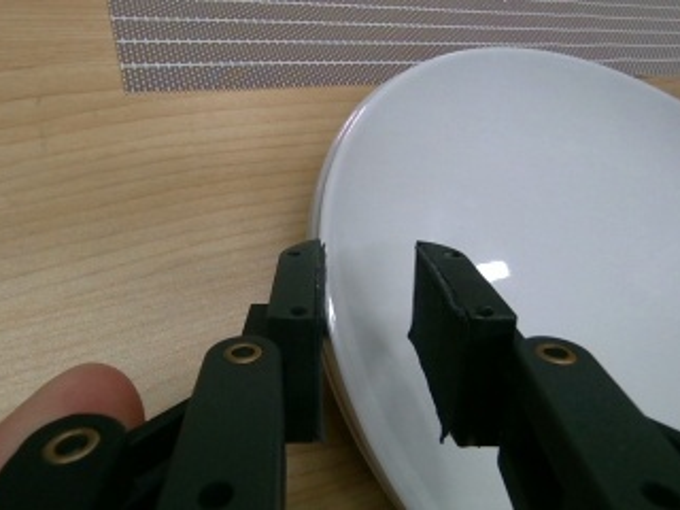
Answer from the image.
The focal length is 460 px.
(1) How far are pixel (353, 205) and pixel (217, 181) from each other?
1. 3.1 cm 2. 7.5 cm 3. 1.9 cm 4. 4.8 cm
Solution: 4
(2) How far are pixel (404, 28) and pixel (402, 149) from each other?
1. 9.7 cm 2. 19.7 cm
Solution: 1
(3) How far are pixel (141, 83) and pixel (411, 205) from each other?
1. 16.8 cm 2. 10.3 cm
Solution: 2
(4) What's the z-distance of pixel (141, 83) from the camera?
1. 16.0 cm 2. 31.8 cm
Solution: 1
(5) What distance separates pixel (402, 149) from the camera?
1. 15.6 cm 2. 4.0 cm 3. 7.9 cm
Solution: 1
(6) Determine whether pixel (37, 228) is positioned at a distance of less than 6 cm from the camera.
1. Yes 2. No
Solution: 2
